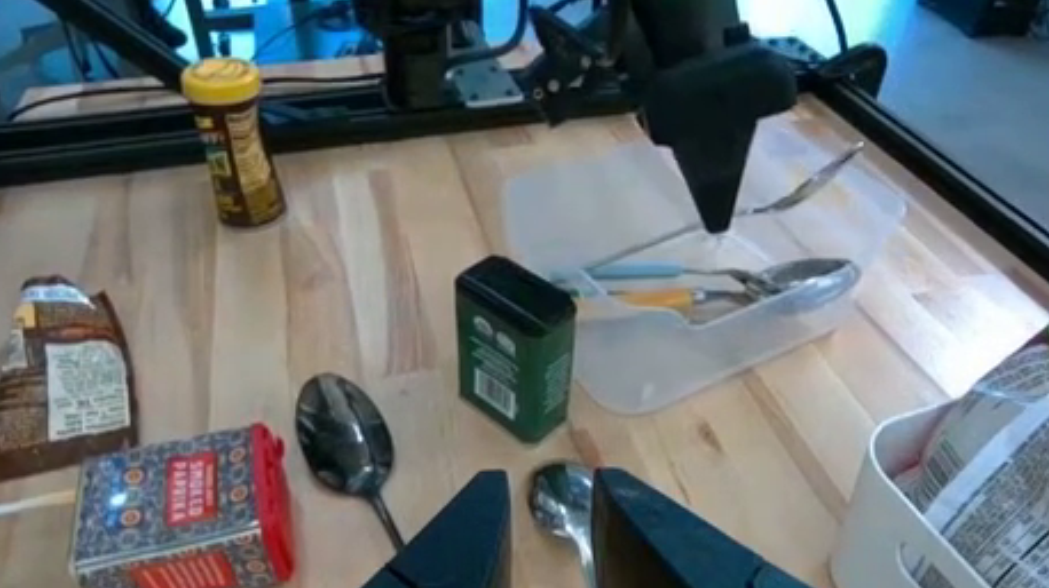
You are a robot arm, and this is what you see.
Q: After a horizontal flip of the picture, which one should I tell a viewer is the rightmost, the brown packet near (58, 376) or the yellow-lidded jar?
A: The brown packet
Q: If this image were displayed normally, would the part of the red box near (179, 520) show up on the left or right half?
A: Left
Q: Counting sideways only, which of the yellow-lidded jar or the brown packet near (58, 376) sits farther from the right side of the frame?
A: The brown packet
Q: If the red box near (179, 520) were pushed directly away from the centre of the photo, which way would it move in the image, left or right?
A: Left
